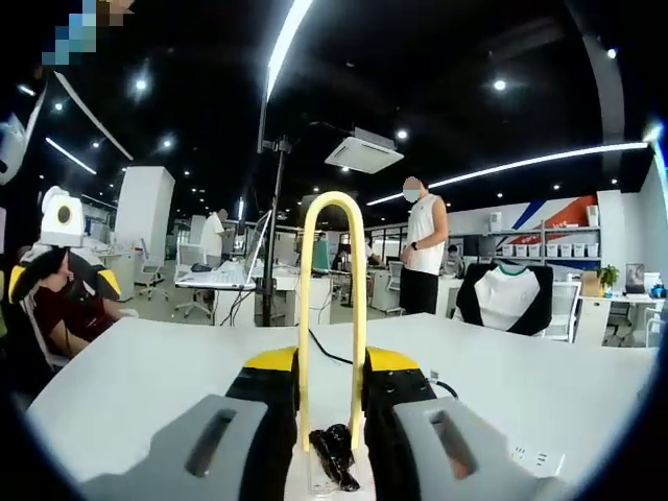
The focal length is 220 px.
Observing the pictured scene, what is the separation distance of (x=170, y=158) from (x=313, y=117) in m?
3.365

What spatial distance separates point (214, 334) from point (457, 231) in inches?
222.97

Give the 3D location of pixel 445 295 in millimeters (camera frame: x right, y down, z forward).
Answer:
(1751, 716, 3010)

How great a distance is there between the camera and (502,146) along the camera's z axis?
7.909 ft

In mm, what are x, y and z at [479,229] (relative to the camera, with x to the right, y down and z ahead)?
(3513, -483, 4340)

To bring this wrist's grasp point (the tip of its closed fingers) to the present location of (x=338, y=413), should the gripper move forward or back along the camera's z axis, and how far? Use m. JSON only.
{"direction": "forward", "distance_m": 0.125}

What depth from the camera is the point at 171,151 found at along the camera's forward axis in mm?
3332

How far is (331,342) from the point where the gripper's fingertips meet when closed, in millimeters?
466

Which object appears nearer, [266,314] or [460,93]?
[266,314]

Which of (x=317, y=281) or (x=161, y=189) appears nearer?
(x=317, y=281)

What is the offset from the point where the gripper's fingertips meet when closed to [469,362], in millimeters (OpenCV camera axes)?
(316, 214, 268)

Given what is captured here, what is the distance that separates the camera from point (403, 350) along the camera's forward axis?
0.510 meters

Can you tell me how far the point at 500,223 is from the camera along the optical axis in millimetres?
3718

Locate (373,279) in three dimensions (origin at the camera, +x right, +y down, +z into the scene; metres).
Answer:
(0.847, 0.604, 4.379)

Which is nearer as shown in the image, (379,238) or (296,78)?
(296,78)

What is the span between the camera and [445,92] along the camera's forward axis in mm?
1838

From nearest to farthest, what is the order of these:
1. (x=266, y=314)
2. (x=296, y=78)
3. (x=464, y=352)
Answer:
(x=464, y=352) → (x=266, y=314) → (x=296, y=78)

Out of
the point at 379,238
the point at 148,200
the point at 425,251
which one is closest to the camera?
the point at 425,251

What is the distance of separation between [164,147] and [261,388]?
5002mm

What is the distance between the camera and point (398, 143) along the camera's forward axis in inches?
123.97

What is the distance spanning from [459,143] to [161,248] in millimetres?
6221

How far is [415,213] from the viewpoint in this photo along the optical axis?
5.522 feet

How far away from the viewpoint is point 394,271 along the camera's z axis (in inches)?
147.38

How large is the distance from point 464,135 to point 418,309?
2.704m

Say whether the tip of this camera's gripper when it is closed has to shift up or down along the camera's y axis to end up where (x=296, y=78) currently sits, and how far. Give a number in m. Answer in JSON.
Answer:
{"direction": "up", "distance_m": 2.060}

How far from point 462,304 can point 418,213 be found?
0.996 meters

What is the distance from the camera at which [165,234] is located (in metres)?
4.112
